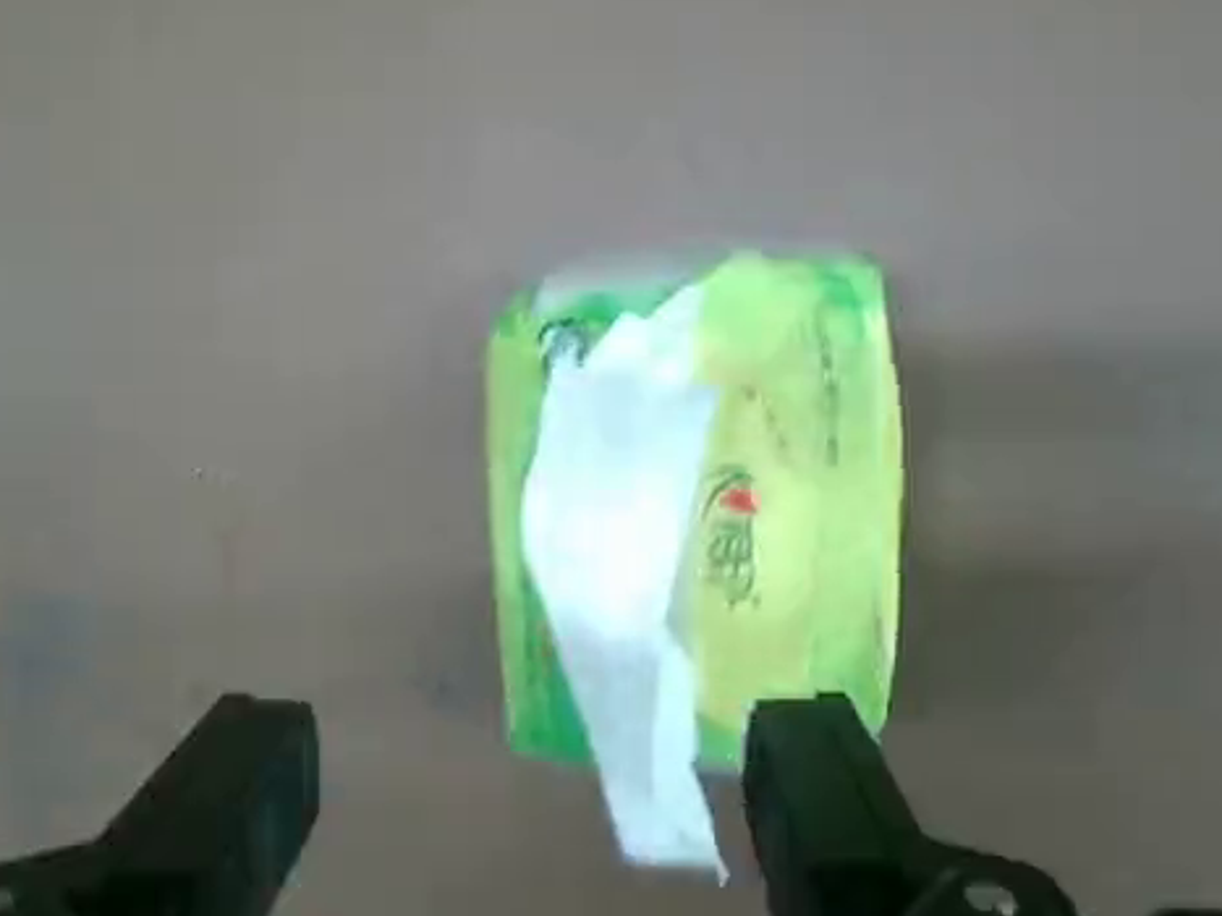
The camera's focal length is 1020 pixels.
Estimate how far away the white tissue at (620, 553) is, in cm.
24.5
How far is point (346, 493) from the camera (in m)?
0.333
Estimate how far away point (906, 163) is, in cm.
29.6
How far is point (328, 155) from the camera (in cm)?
32.6
